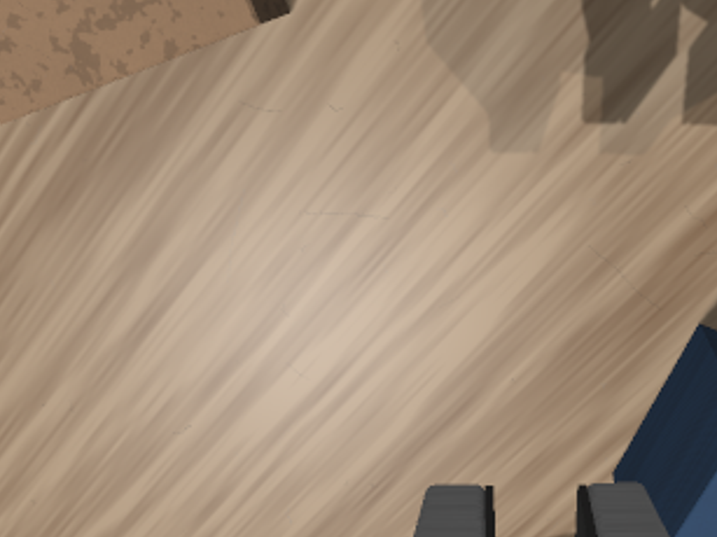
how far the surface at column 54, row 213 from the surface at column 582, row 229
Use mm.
152
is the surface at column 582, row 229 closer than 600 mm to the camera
Yes
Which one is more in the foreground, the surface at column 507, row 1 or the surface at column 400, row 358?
surface at column 507, row 1
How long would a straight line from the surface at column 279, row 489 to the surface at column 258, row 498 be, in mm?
9
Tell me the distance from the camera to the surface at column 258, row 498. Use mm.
292
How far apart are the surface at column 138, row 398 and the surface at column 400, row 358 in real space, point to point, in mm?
86
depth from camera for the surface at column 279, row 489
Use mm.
289
